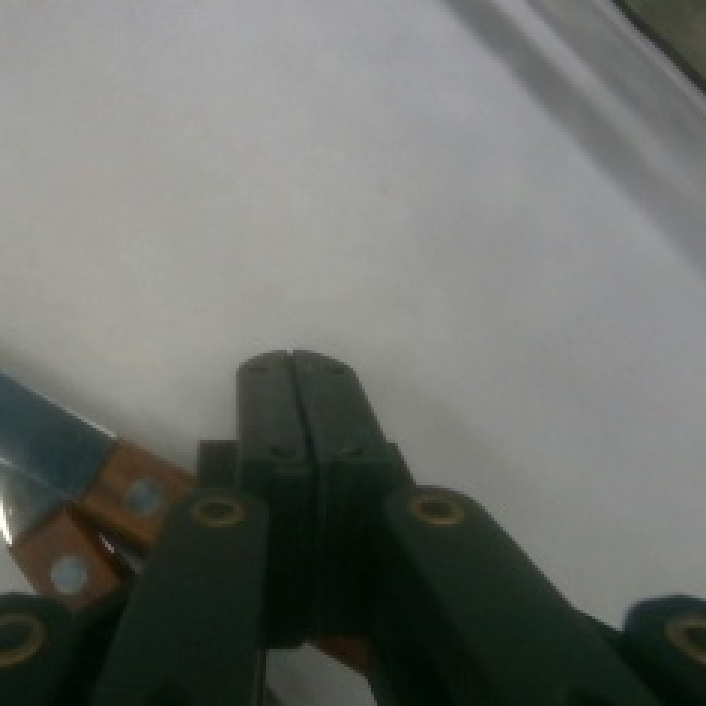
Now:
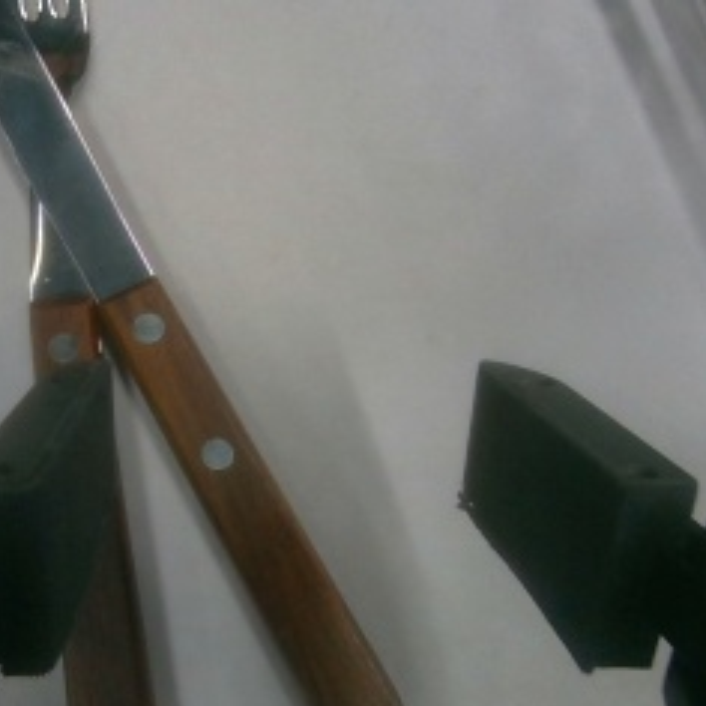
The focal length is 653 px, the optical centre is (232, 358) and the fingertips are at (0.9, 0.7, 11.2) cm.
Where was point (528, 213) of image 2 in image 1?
[486, 315]
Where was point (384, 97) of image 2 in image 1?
[275, 227]
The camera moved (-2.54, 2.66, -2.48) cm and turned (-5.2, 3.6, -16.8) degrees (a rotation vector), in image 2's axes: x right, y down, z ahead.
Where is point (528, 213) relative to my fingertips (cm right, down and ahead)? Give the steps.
Same point in image 1: (486, 315)
Lens distortion: small
Corrected for the turn = (486, 315) rotated by (5.2, -3.6, 16.8) degrees = (452, 326)
Shift in y = 326 - 213 = 113 px
Pixels from centre = 326 - 358 = -32 px
Depth = (focal length * move down - pixels from centre * move ahead) / shift = (653 * 2.66 - (-32) * (-2.48)) / 113 = (1736.98 - 79.36) / 113 = 1657.62 / 113 = 14.7 cm
Right of the camera = (x - centre x) * depth / focal length = (528 - 232) * 14.7 / 653 = 6.7 cm
Down from the camera = (y - centre y) * depth / focal length = (213 - 358) * 14.7 / 653 = -3.3 cm
From the fingertips = (right, down, depth) - fingertips = (6.7, -3.3, 14.7) - (0.9, 0.7, 11.2) = (5.8, -4.0, 3.5) cm
Between the fingers? no
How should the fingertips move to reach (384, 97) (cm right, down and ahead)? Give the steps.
Same point in image 1: (275, 227)
Lens distortion: small
Corrected for the turn = (275, 227) rotated by (5.2, -3.6, 16.8) degrees = (280, 178)
Shift in x = 280 - 384 = -104 px
Pixels from centre = 280 - 232 = 48 px
Depth = (focal length * move right - pixels from centre * move ahead) / shift = (653 * (-2.54) - 48 * (-2.48)) / (-104) = (-1658.62 - (-119.04)) / (-104) = -1539.58 / (-104) = 14.8 cm
Right of the camera = (x - centre x) * depth / focal length = (384 - 232) * 14.8 / 653 = 3.4 cm
Down from the camera = (y - centre y) * depth / focal length = (97 - 358) * 14.8 / 653 = -5.9 cm
From the fingertips = (right, down, depth) - fingertips = (3.4, -5.9, 14.8) - (0.9, 0.7, 11.2) = (2.5, -6.6, 3.6) cm
Between the fingers? no
